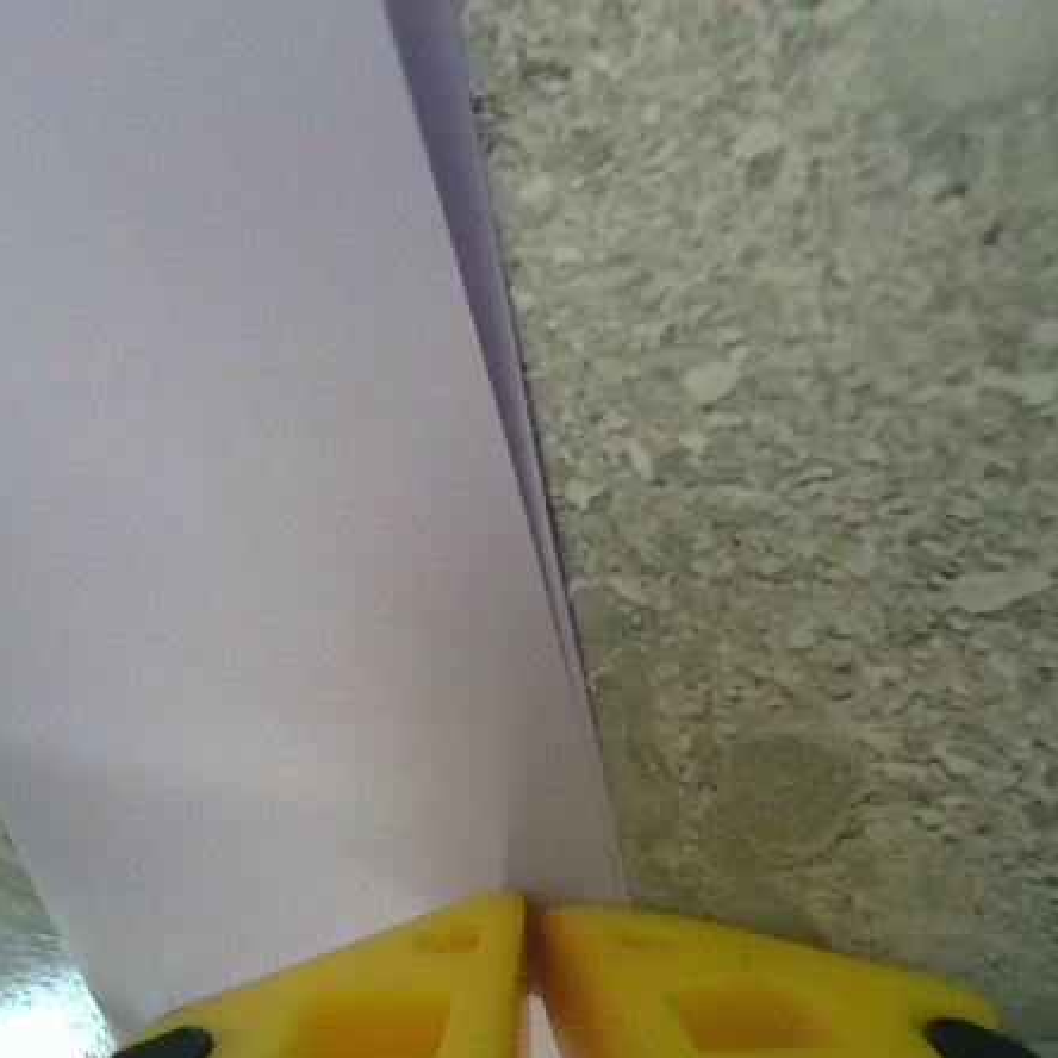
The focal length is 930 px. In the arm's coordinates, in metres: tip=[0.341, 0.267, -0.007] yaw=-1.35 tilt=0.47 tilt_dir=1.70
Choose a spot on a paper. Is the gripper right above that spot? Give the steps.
Paper: at (148, 403)
Going straight down, the gripper lands at: (578, 925)
Gap right in the image ≈ -0.043 m
Gap up in the image ≈ 0.051 m
Image right, in the arm's axes = (cos(yaw), sin(yaw)) = (cos(-1.35), sin(-1.35)) = (0.219, -0.976)
Image up, in the arm's axes = (-sin(yaw), cos(yaw)) = (0.976, 0.219)
Move = gap right × image right + gap up × image up = -0.043 × (0.219, -0.976) + 0.051 × (0.976, 0.219) = (0.040, 0.053) m
Goal = tip + move = (0.341, 0.267) + (0.040, 0.053) = (0.381, 0.320) m
Length of the move = √(0.040² + 0.053²) = 0.066 m
Lined up (within 0.02 m)? 0.066 ≥ 0.02, so no
